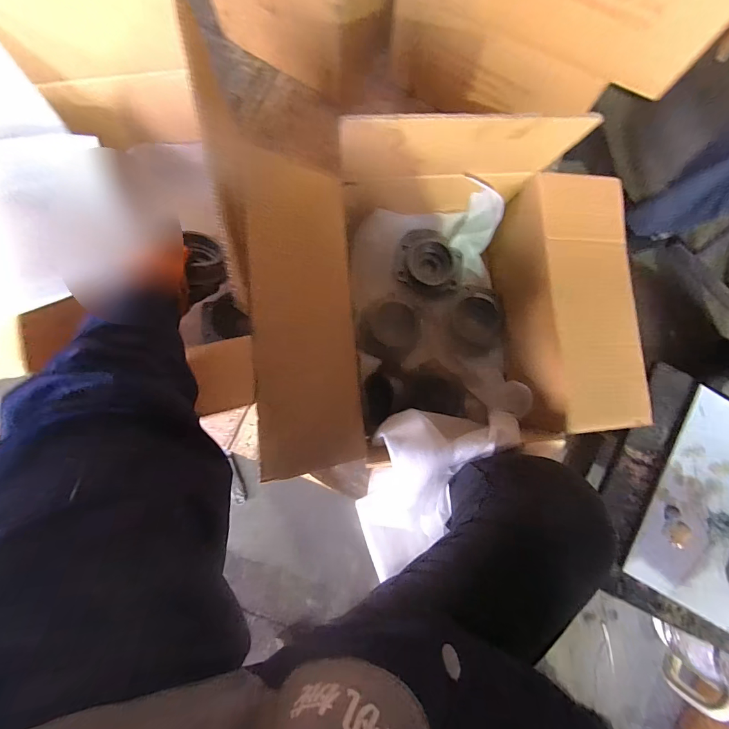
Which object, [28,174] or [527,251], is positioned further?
[527,251]

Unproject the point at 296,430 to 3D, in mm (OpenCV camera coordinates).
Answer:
(-71, 72, 404)

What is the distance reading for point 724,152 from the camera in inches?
20.02

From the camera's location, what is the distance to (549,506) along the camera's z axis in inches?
13.52

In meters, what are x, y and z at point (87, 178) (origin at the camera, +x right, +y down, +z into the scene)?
(-0.350, -0.238, 0.487)

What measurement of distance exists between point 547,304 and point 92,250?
0.646m

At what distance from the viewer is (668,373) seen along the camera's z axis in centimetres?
54.9

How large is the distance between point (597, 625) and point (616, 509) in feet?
1.544

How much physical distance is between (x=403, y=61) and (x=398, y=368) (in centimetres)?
61.9

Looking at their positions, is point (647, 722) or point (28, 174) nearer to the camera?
point (28, 174)

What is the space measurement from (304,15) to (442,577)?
84.6cm

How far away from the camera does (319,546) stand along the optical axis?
0.752m

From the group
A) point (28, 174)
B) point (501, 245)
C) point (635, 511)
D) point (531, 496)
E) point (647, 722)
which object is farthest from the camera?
point (647, 722)

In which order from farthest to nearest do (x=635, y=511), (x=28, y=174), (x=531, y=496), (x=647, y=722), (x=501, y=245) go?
(x=647, y=722) > (x=501, y=245) > (x=635, y=511) > (x=28, y=174) > (x=531, y=496)

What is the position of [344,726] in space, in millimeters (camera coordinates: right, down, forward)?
(-6, 132, 135)

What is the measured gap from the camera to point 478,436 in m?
0.463

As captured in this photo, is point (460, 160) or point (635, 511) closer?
point (460, 160)

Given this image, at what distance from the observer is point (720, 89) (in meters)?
0.766

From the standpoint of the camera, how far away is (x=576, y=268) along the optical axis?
0.499 m

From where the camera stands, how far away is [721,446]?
529 mm

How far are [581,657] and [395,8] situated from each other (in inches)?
51.97

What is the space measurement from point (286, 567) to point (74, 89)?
83.3 cm

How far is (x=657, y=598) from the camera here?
50.4 centimetres
